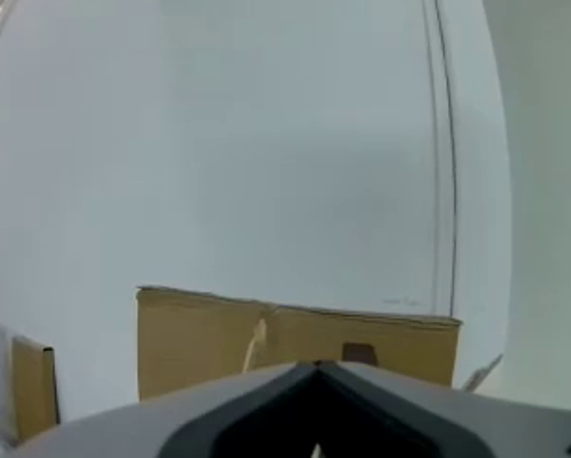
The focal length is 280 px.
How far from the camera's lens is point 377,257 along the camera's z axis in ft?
1.53

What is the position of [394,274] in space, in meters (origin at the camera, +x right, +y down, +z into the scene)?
(0.184, 0.078, 0.455)

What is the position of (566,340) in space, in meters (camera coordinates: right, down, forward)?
(0.691, 0.285, 0.487)

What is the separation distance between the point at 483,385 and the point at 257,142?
23.82 inches

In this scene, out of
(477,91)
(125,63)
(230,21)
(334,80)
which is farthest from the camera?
(125,63)

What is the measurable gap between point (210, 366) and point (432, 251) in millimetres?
454

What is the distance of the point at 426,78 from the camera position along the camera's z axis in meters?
0.48

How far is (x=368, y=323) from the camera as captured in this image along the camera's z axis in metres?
0.43

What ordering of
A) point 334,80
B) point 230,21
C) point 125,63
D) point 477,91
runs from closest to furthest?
point 477,91, point 334,80, point 230,21, point 125,63

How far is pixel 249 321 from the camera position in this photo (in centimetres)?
49.2

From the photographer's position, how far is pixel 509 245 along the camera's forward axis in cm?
38.5

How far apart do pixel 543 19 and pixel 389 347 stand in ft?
3.42

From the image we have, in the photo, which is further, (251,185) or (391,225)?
(251,185)

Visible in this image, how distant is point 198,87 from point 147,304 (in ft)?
1.61

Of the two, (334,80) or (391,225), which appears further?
(334,80)

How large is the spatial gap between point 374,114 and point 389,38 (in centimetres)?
19.0

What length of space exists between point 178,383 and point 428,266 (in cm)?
52.7

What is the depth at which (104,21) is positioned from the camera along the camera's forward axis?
0.76 metres

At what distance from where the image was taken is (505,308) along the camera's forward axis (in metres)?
0.38

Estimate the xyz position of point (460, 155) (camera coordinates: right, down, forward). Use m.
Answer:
(0.303, -0.129, 0.430)

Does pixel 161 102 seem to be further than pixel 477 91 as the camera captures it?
Yes

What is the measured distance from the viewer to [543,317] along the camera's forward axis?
512 mm

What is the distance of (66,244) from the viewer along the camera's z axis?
0.68 metres
